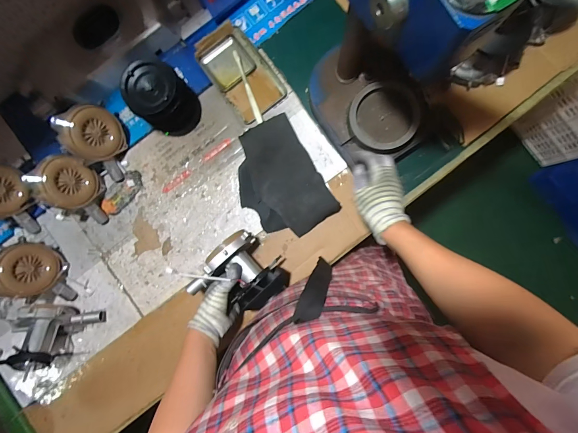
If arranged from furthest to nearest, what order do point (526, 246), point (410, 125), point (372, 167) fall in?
point (526, 246)
point (410, 125)
point (372, 167)

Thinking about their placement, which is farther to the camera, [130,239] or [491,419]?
[130,239]

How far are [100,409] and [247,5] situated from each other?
945 millimetres

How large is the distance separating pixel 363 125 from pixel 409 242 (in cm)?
25.9

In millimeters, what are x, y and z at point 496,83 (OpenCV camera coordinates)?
(425, -274, 604)

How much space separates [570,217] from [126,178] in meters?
1.590

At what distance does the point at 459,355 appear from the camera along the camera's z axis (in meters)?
0.189

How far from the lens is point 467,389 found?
16.1 cm

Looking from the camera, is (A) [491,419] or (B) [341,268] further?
(B) [341,268]

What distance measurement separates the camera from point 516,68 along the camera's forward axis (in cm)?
60.0

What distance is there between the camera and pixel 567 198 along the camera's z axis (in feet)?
3.851

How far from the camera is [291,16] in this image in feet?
2.101

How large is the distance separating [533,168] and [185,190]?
1425 millimetres

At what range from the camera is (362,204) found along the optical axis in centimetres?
47.1

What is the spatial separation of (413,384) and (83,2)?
853 millimetres

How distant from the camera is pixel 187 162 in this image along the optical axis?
0.643m

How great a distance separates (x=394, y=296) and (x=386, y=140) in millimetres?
287

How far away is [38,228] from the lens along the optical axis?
64.6 centimetres

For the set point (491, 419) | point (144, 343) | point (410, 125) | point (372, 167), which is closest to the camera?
point (491, 419)

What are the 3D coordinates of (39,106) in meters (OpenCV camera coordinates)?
(-0.519, -0.228, 0.612)

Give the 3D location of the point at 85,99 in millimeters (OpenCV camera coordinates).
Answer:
(-453, -261, 658)

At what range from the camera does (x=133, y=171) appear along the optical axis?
0.647 metres

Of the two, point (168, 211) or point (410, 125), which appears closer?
point (410, 125)
